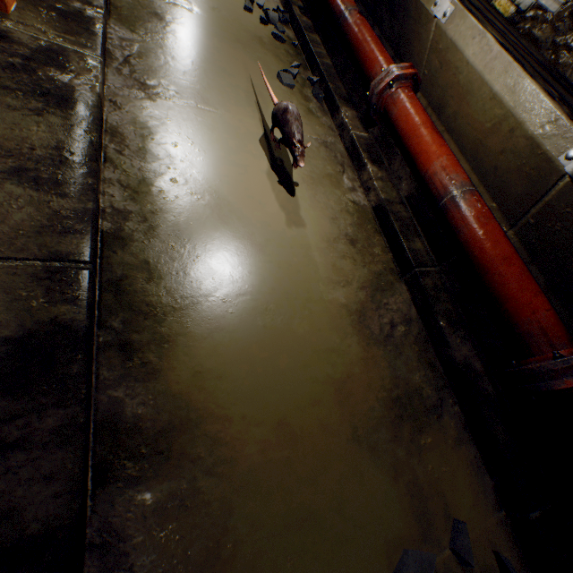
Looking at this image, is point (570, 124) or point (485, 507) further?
point (485, 507)

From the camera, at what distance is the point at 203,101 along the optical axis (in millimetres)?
1871

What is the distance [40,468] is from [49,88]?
1.49 m

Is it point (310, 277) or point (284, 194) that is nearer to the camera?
point (310, 277)

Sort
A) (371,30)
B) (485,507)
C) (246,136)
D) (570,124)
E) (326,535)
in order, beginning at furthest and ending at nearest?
(371,30) > (246,136) > (485,507) > (570,124) > (326,535)

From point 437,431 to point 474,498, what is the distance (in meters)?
0.30

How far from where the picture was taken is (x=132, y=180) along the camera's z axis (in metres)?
1.37

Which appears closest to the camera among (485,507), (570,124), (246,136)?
(570,124)

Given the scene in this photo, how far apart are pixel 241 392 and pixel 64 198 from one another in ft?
3.23

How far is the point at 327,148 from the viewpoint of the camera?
87.7 inches

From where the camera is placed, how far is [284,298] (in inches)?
55.4

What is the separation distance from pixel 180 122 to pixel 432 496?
2.31 metres

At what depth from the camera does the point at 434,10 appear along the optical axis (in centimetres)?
168

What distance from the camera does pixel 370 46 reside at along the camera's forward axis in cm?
219

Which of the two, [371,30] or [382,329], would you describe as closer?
[382,329]

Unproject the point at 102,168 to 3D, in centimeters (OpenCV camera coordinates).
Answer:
(-86, -55, 133)

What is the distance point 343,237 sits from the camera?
71.1 inches

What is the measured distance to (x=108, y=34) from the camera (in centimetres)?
180

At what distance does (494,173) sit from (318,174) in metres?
1.03

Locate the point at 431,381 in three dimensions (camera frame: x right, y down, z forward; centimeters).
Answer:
(79, 51, 155)

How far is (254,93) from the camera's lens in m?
2.17

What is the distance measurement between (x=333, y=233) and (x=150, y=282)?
3.58 feet

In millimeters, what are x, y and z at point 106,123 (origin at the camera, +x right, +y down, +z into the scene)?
(-924, -837, 1467)
